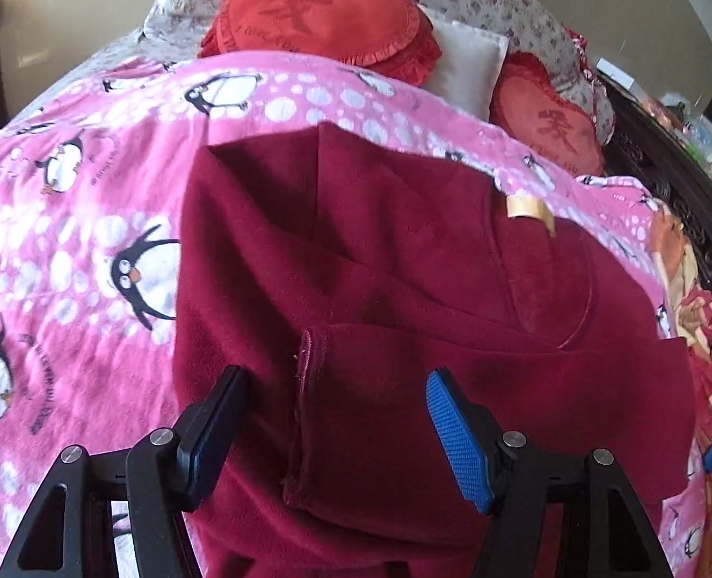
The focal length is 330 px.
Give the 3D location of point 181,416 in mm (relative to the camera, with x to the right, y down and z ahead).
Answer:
(-48, 35, 77)

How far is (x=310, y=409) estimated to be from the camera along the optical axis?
0.358ft

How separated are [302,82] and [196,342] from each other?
0.186m

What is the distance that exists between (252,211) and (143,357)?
0.084 meters

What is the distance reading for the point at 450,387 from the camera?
101mm

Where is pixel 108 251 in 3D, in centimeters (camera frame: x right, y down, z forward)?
(-12.2, -1.9, 13.0)

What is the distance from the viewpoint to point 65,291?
0.120 metres

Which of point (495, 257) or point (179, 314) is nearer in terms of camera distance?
point (179, 314)

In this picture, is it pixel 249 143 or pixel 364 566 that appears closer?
pixel 364 566

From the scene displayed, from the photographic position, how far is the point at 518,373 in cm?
15.4

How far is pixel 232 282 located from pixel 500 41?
0.829 metres

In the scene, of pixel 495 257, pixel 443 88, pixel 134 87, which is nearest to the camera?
pixel 495 257

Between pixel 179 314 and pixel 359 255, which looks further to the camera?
pixel 359 255

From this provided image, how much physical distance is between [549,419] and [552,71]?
3.160 ft

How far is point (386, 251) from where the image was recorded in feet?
0.493

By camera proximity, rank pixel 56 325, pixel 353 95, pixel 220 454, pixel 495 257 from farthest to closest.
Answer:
pixel 353 95 > pixel 495 257 > pixel 56 325 > pixel 220 454

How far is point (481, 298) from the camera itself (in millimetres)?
169

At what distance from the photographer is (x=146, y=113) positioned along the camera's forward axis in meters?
0.166

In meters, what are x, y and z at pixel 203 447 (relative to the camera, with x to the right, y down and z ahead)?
(-0.037, 0.039, 0.069)

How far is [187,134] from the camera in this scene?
16.0 centimetres

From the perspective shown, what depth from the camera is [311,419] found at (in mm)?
108

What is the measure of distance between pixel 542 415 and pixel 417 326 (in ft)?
0.285

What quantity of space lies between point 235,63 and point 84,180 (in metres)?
0.148
